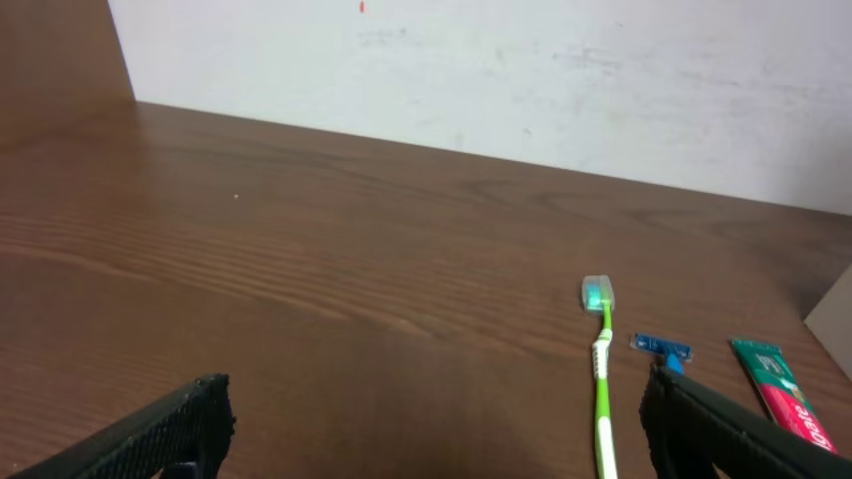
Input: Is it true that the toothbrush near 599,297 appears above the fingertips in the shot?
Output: Yes
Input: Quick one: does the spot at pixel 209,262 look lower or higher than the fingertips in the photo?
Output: Higher
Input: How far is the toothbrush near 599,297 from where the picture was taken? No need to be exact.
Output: Approx. 36 cm
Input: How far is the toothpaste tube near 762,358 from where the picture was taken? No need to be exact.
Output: Approx. 32 cm
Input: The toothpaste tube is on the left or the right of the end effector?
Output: Right
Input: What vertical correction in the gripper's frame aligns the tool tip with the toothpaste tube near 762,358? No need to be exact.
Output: Down 15 cm
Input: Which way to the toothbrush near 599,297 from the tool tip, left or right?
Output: Right
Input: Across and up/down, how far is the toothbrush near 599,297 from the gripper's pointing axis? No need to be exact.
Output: Right 14 cm, down 13 cm
